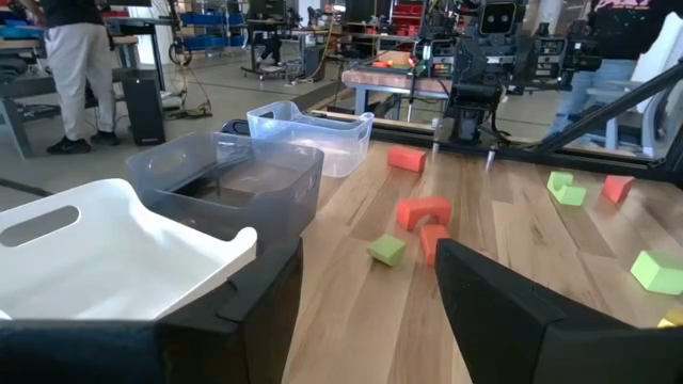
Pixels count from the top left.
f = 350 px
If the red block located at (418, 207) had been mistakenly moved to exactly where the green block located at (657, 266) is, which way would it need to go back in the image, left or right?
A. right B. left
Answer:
B.
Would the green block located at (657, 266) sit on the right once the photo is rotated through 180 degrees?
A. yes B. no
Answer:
B.
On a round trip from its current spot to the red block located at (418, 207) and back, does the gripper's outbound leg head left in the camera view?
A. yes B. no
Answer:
B.
